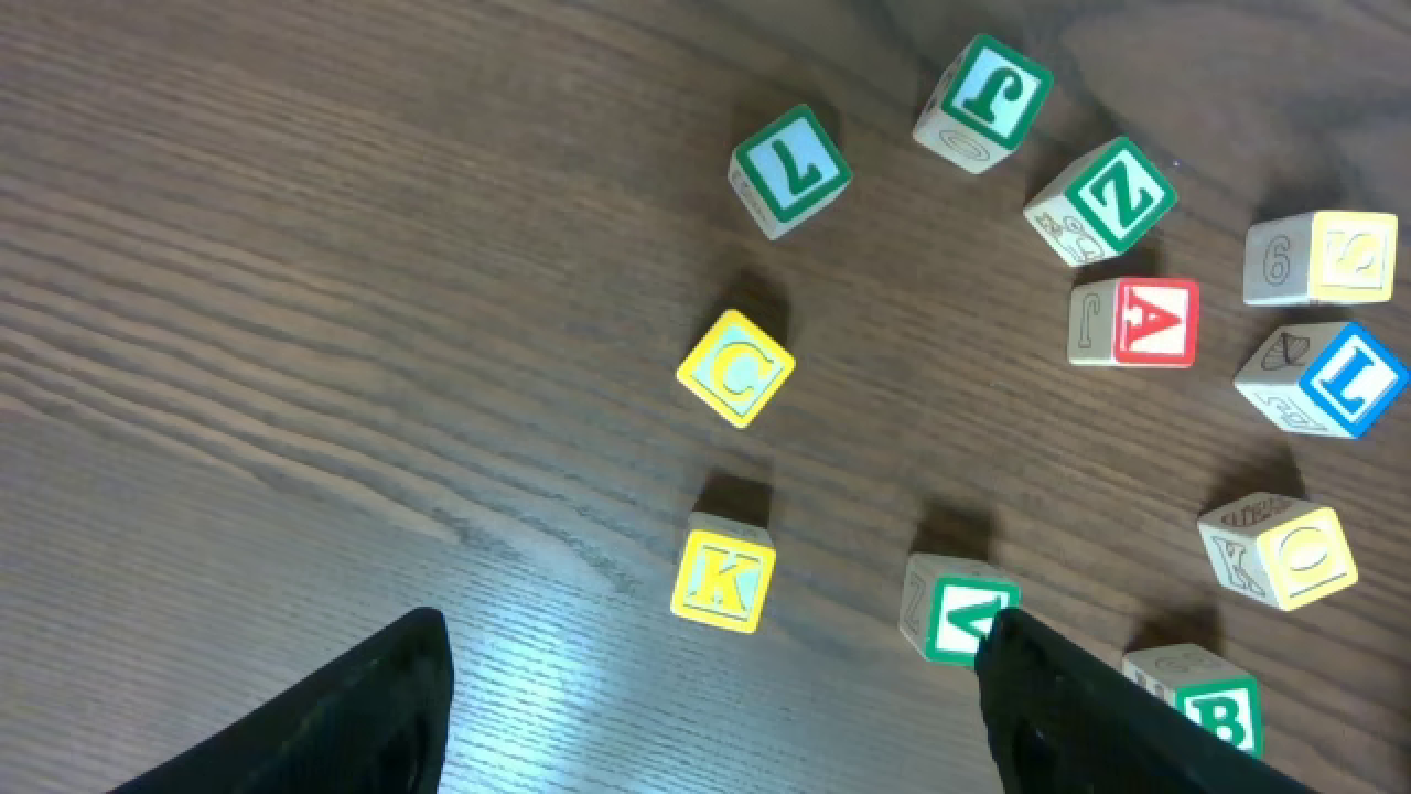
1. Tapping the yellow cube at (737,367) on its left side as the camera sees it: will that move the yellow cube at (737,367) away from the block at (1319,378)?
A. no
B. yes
A.
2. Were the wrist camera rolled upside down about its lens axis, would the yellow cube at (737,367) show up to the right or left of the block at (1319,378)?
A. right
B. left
A.
